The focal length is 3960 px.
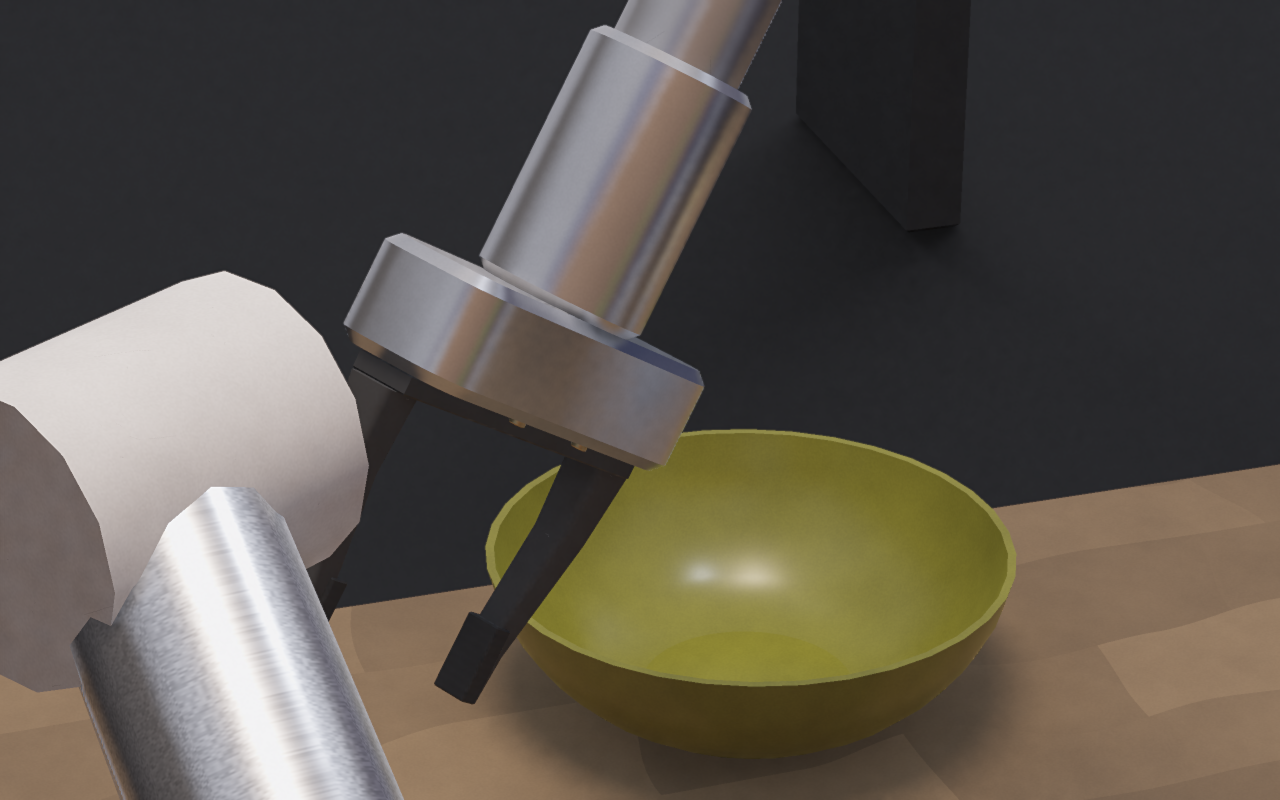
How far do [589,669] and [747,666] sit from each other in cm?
11.5

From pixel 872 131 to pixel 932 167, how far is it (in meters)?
0.097

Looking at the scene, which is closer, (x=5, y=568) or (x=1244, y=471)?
(x=5, y=568)

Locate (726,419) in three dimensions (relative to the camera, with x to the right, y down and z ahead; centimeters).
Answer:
(7.3, 1.7, 336.8)

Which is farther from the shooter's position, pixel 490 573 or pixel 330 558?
pixel 490 573

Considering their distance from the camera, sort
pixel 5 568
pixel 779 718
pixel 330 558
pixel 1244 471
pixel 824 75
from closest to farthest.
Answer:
pixel 5 568 < pixel 330 558 < pixel 779 718 < pixel 1244 471 < pixel 824 75

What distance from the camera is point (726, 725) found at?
1352 mm

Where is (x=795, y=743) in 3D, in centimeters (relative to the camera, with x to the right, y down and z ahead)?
(5.4, 11.8, 136.5)

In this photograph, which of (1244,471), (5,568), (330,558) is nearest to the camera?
(5,568)

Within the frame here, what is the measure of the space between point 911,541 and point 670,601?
0.305ft

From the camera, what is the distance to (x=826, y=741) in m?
1.369

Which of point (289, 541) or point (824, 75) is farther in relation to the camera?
point (824, 75)

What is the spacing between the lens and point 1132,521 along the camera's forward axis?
5.144 feet

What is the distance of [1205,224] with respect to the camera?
12.265ft

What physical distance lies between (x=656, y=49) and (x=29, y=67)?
9.900 feet

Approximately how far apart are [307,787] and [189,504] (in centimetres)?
7.2

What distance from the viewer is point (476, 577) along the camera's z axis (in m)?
3.120

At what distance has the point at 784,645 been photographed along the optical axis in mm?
1471

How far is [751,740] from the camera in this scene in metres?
1.360

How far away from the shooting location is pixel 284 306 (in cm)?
87.6

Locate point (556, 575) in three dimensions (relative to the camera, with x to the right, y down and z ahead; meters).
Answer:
(-0.025, 0.053, 1.199)

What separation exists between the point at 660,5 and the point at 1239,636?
46.4cm

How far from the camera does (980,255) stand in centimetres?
367.2
